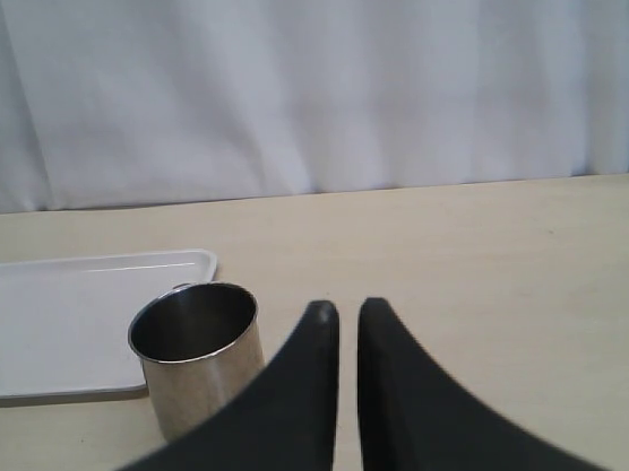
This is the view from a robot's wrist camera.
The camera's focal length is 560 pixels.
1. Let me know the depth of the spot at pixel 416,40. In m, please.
about 0.619 meters
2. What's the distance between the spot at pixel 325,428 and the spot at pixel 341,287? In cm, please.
about 45.5 centimeters
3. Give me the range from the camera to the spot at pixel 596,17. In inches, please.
about 23.6 inches
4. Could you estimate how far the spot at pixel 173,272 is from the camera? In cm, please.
about 57.6 centimeters
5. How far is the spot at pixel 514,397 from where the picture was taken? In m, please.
about 0.384 meters
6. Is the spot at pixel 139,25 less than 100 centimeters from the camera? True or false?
true
